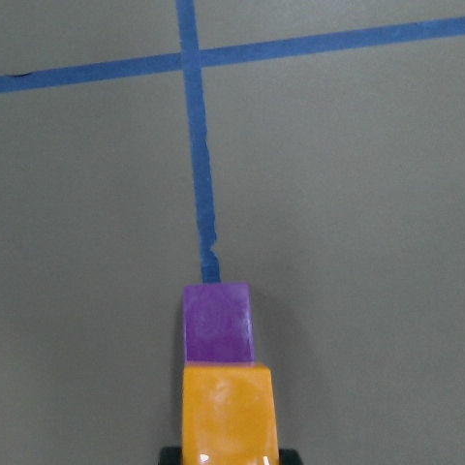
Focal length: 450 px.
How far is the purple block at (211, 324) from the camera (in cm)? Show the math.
Actual size ≈ 3.1 cm
Opposite edges: (183, 324), (252, 324)
Size in the image = 252 − 183 = 69 px
Depth = focal length × actual size / size in the image = 450 × 3.1 / 69 = 20.2 cm
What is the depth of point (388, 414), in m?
0.219
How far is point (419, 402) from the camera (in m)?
0.218
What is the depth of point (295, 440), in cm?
22.1
